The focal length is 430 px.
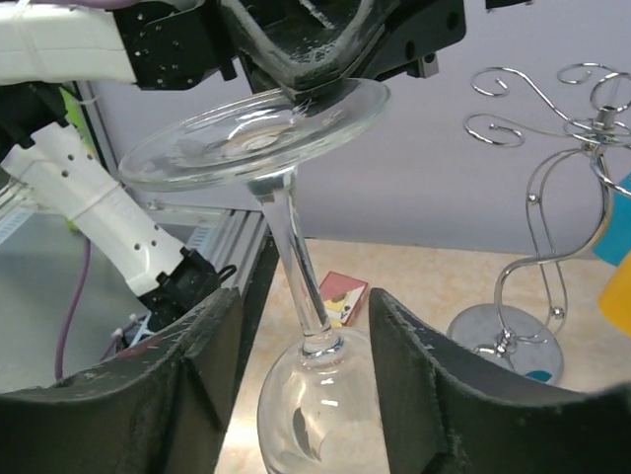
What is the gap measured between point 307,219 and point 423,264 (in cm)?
23.5

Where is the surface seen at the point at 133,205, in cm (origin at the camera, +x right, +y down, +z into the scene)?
(-20.3, -3.5, 47.3)

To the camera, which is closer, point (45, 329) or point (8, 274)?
point (45, 329)

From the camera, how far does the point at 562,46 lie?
56.2 centimetres

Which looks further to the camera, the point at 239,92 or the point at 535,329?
the point at 239,92

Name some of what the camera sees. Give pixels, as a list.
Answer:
- silver wire wine glass rack (544, 227)
- clear wine glass (293, 267)
- bowl (318, 414)

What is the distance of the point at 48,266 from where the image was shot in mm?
713

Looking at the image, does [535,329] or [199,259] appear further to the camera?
[535,329]

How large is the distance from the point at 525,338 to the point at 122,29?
56.3 cm

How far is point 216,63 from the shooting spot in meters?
0.27

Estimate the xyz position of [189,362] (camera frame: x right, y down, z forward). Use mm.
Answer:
(-25, 25, 84)

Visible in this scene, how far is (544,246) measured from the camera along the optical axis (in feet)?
2.51

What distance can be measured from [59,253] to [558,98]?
2.741 feet

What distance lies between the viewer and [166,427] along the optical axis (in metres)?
0.07

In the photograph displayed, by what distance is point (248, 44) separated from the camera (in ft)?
0.49

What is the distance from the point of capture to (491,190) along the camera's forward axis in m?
0.71

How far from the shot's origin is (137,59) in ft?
0.94

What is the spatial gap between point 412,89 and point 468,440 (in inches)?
24.95
